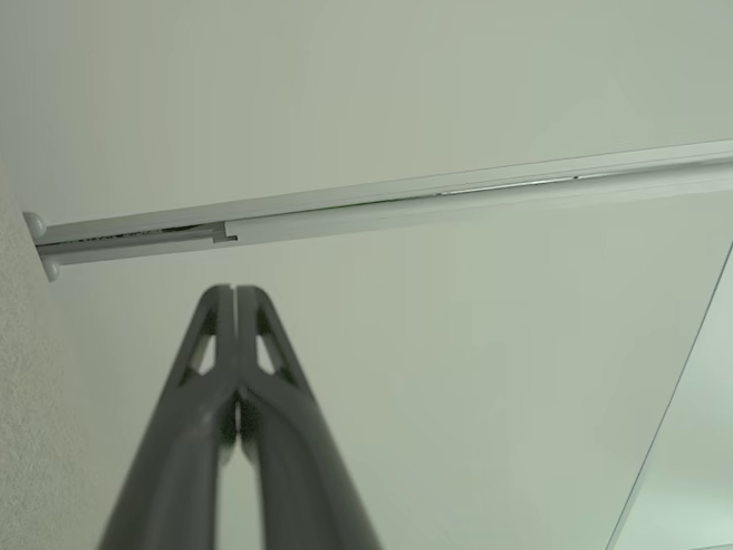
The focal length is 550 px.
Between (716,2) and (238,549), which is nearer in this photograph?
(716,2)

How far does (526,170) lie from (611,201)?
0.441 ft

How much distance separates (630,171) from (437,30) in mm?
351

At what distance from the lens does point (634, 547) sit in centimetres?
136.1

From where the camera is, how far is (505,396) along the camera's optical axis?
1.061 m

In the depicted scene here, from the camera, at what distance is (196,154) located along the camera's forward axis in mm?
681

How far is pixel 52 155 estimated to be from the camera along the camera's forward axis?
62.8 centimetres

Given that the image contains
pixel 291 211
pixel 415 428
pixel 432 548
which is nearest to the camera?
pixel 291 211

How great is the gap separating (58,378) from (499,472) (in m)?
0.999

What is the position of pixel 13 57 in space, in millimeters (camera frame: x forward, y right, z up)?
(560, -405, 256)

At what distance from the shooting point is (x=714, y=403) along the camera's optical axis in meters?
1.130

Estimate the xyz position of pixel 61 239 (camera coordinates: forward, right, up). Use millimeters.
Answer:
(688, -415, 49)

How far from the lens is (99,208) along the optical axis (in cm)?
68.2

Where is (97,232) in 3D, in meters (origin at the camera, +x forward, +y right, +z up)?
(0.700, -0.367, 0.059)

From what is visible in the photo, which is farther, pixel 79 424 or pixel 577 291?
pixel 577 291

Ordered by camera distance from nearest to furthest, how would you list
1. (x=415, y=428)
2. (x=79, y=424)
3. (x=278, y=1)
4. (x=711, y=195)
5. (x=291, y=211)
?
(x=79, y=424) → (x=278, y=1) → (x=291, y=211) → (x=711, y=195) → (x=415, y=428)

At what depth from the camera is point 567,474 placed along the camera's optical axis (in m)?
1.184

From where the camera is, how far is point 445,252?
860mm

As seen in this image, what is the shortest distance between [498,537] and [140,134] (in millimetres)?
1119

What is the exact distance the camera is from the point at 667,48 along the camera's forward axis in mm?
748

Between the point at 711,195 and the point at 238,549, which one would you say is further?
the point at 238,549

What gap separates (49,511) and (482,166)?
0.672m

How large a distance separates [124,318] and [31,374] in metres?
0.491
